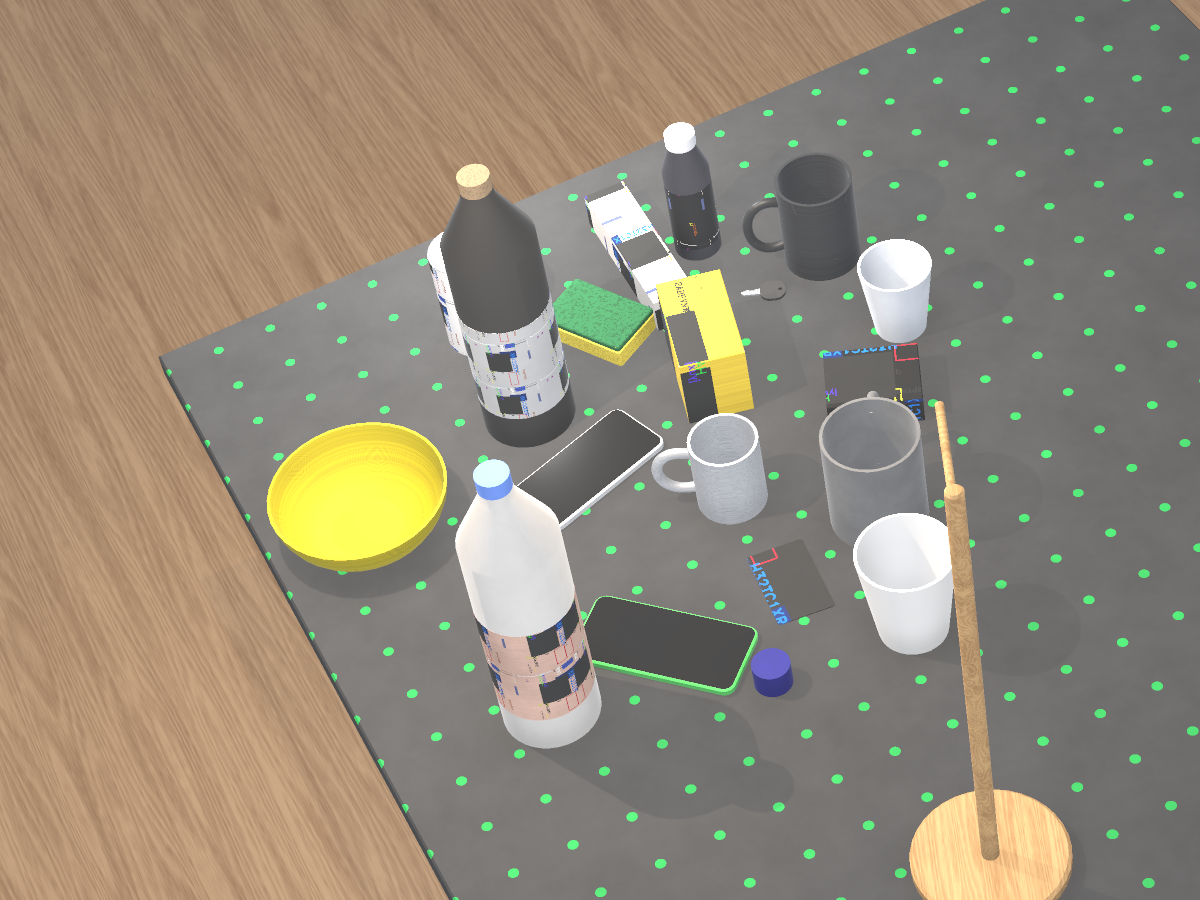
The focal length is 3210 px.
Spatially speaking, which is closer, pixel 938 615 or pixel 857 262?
pixel 938 615

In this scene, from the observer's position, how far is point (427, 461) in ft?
9.798

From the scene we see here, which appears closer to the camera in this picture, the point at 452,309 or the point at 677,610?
the point at 677,610

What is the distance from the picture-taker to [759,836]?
2.690 meters

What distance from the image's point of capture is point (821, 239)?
3.080 meters

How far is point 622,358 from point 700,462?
0.233 m

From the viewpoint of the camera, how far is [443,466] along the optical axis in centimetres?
295.2

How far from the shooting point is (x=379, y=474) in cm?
301.6

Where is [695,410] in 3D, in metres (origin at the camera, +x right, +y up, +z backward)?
(0.090, 0.037, -3.007)

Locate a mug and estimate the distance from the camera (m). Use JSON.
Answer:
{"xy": [871, 464], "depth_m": 2.922}

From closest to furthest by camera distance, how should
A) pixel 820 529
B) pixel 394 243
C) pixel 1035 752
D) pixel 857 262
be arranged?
pixel 1035 752 → pixel 820 529 → pixel 857 262 → pixel 394 243

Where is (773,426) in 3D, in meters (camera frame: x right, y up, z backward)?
(0.162, 0.022, -3.001)

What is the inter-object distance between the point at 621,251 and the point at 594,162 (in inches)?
53.10

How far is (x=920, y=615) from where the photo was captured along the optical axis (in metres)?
2.744

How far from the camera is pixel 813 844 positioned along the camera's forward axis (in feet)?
8.781

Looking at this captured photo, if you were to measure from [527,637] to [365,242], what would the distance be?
1.826 meters

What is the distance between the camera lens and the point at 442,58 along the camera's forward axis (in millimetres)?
4665

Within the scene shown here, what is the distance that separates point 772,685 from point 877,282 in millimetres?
471

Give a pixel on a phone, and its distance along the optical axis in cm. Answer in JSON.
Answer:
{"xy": [592, 465], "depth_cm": 299.1}
